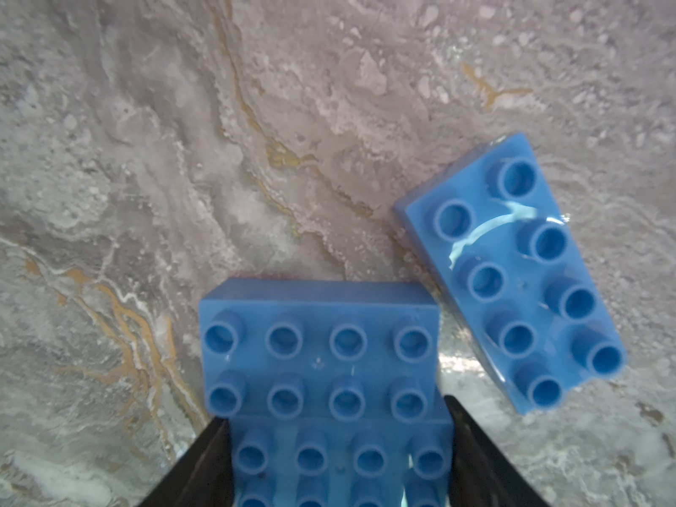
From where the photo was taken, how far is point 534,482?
0.343 ft

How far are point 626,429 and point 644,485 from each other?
24 mm

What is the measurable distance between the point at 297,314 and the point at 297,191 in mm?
35

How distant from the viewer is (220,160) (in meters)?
0.087

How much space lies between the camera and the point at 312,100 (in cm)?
8.2

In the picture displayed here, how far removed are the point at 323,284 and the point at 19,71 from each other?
0.107 meters

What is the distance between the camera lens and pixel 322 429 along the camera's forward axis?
7.8 centimetres

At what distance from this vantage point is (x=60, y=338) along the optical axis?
100mm

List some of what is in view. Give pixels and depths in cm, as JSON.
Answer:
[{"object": "joined blue bricks", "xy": [325, 373], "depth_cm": 7.6}]

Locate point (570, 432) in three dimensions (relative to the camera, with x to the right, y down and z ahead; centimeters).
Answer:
(8.3, 5.9, 10.0)

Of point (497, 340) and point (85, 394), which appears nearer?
point (497, 340)

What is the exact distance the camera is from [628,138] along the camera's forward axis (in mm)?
81

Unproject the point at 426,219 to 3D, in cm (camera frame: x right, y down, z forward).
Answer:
(2.1, -0.8, 6.8)

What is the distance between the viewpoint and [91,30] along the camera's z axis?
0.265 ft

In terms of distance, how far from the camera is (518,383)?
0.242 feet

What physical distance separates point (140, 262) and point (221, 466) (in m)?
0.063

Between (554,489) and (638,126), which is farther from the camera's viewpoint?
(554,489)

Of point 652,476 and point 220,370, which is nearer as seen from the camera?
point 220,370
